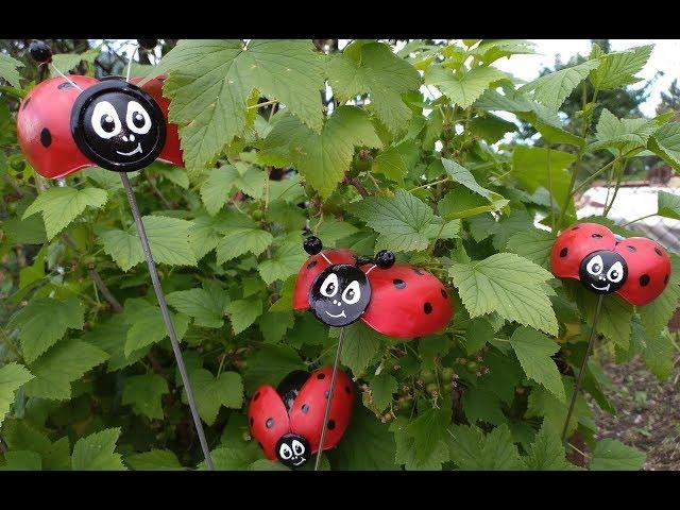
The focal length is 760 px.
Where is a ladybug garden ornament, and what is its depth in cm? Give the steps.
Position in the image: (106, 145)
Edges: (43, 43), (211, 466)
Size in the image = sqrt((211 - 43)**2 + (466 - 43)**2) = 455 px
Real size ~ 20.7 cm
Distance = focal length * real size / size in the image = 760 * 20.7 / 455 = 34.6 cm
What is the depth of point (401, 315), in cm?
36.1
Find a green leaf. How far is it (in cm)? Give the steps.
Position in the image: (232, 84)
Edges: (170, 105), (323, 67)
Size in the image = sqrt((323 - 170)**2 + (105 - 67)**2) = 158 px
Real size ~ 6.9 cm
Distance = focal length * real size / size in the image = 760 * 6.9 / 158 = 33.2 cm
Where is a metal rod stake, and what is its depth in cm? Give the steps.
Position in the image: (167, 319)
Edges: (122, 172), (211, 470)
Size in the image = sqrt((211 - 122)**2 + (470 - 172)**2) = 311 px
Real size ~ 15.1 cm
Distance = focal length * real size / size in the image = 760 * 15.1 / 311 = 36.9 cm
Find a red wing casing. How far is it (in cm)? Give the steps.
Position in the image: (51, 126)
Edges: (49, 177), (54, 78)
Size in the image = sqrt((54 - 49)**2 + (177 - 78)**2) = 99 px
Real size ~ 4.7 cm
Distance = focal length * real size / size in the image = 760 * 4.7 / 99 = 36.1 cm
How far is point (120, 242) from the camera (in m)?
0.496
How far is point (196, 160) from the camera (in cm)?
32.3
